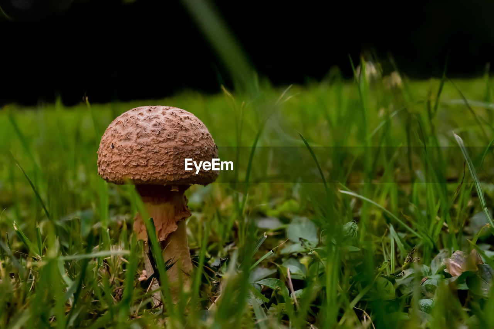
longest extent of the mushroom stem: 6.4 cm.
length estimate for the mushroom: 10.0 cm.
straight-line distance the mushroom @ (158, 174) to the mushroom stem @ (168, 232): 4.4 cm.
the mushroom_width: 5.9 cm.
